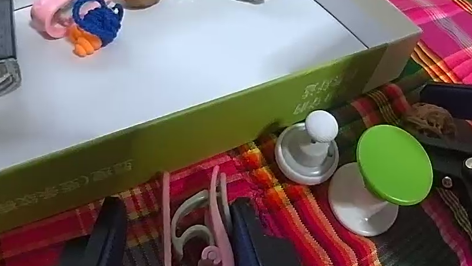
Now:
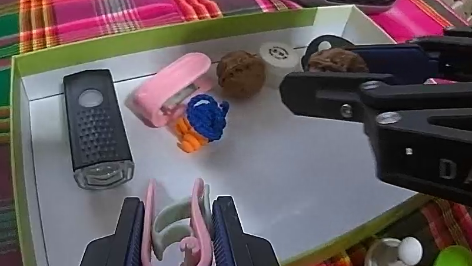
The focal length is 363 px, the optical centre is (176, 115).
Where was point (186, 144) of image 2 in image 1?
[80, 48]
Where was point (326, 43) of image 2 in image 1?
out of view
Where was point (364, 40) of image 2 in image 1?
out of view
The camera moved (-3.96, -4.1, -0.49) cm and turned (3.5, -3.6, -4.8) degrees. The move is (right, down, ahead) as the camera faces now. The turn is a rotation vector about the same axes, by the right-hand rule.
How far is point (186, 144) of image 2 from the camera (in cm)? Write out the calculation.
Same point in image 1: (80, 48)
Lens distortion: small
Without the rotation = (80, 48) rotated by (-3.5, 3.6, 4.8) degrees = (110, 65)
Parallax in y = 65 - 144 = -79 px
Pixels from centre = 65 - 115 = -50 px
Depth = (focal length * move down - pixels from centre * move ahead) / parallax = (363 * (-4.1) - (-50) * (-0.49)) / (-79) = (-1488.3 - 24.5) / (-79) = -1512.8 / (-79) = 19.1 cm
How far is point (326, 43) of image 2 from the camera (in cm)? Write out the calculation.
Same point in image 1: out of view, so can't triangulate
Estimated depth ~ 22.5 cm
